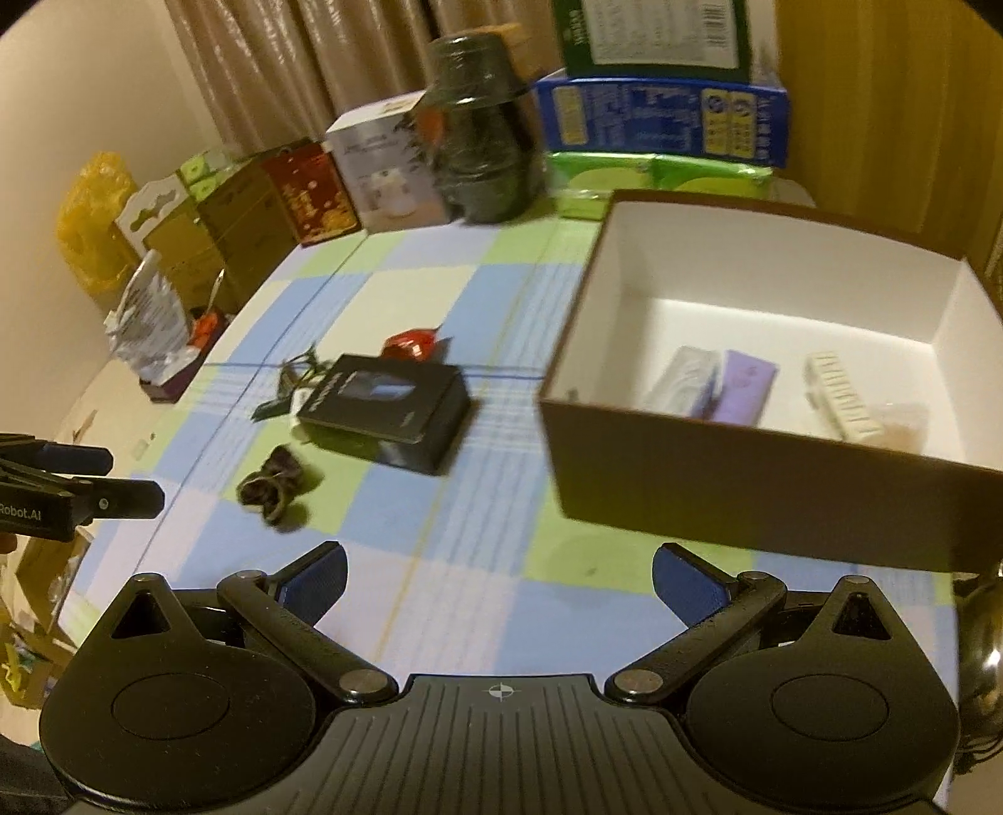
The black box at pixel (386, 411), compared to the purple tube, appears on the left side in the image.
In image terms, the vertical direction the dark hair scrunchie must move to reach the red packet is up.
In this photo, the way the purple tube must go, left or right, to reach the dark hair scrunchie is left.
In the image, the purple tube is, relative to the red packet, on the right.
